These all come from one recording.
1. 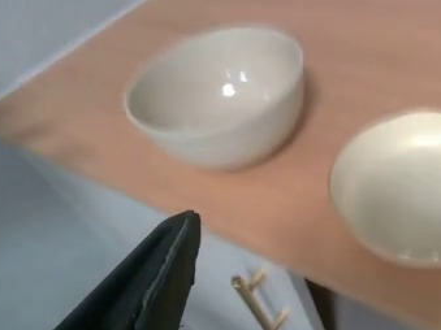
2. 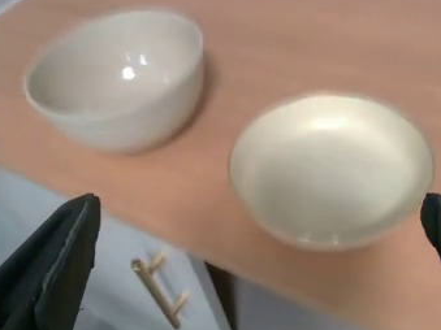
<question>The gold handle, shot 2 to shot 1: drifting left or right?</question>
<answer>right</answer>
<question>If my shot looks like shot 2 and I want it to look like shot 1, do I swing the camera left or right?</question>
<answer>left</answer>
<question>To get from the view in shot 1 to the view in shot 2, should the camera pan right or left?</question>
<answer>right</answer>
